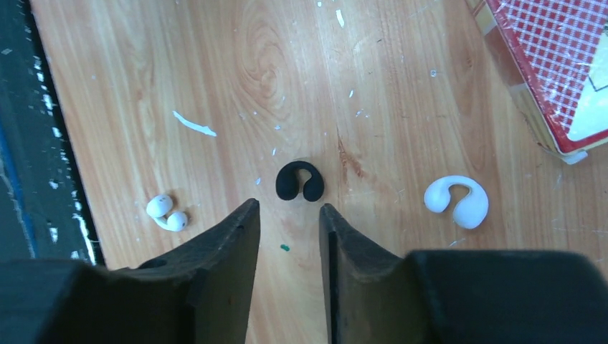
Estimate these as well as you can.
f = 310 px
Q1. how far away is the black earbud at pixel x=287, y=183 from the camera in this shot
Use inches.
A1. 6.7

